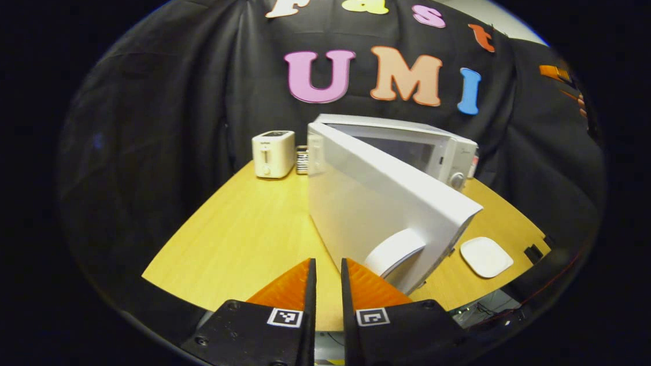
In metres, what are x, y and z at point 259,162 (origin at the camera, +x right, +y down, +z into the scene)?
(-0.224, -0.079, 0.593)

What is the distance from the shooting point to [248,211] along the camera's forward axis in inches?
16.98

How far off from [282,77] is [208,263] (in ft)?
2.67

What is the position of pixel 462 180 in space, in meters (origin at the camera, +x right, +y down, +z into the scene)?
(0.347, -0.007, 0.377)

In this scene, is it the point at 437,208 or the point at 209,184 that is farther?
the point at 209,184

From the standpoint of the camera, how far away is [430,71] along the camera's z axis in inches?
23.30

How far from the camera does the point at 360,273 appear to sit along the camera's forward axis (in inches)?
4.42

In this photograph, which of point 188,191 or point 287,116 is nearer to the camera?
point 188,191

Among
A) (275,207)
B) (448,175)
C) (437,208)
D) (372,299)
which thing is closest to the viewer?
(372,299)

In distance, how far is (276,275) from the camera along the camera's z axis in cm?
26.7

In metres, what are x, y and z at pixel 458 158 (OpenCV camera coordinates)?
(0.314, -0.066, 0.351)

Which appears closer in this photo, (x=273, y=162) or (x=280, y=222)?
(x=280, y=222)

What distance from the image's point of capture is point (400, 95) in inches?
26.82

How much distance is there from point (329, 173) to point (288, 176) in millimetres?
408

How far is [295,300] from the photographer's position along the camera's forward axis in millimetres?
81

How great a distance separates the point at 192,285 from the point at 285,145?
538 mm

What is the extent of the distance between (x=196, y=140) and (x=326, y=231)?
0.65 m

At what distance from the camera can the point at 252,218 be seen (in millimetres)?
409

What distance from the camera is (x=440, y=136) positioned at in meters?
0.35

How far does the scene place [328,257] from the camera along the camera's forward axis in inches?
12.58

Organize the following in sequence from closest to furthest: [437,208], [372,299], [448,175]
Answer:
[372,299] → [437,208] → [448,175]

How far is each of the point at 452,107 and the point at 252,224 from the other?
0.98 meters

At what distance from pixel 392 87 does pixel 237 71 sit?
2.311 ft
